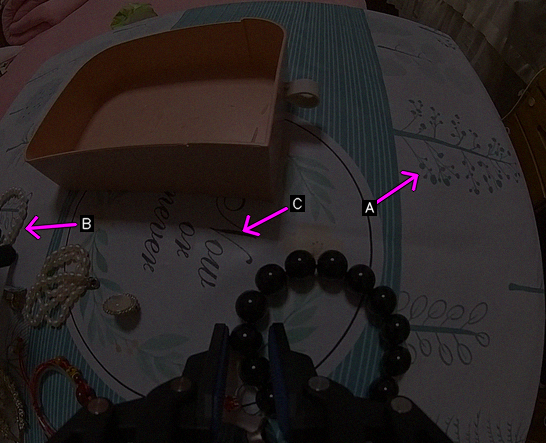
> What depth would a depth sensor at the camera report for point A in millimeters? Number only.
157
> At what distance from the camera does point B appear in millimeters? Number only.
157
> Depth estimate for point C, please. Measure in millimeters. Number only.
145
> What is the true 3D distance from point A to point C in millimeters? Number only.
114
